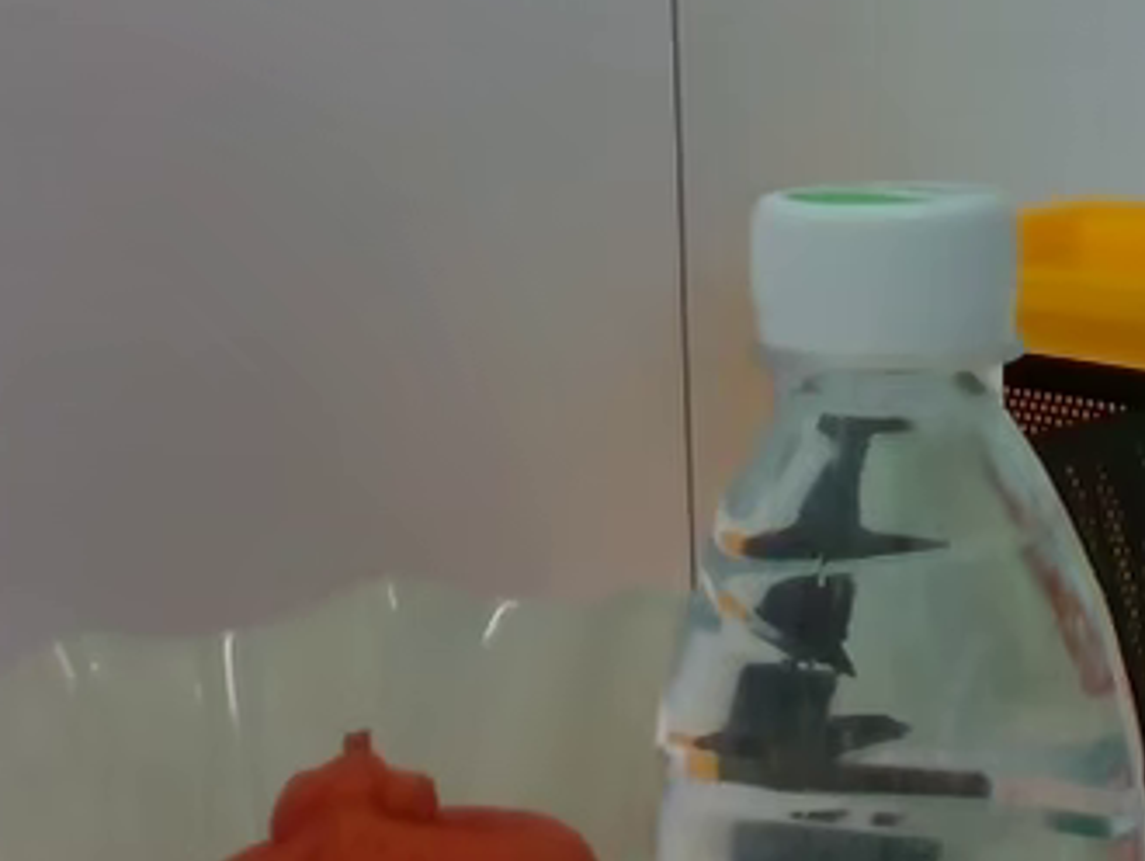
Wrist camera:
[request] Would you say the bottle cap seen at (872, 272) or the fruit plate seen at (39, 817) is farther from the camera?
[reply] It would be the fruit plate.
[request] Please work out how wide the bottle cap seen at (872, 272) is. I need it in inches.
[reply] About 0.8 inches across.
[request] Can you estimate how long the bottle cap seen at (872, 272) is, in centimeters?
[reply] It comes to about 3.0 centimeters.
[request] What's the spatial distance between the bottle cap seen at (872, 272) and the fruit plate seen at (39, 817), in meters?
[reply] Around 0.298 meters.
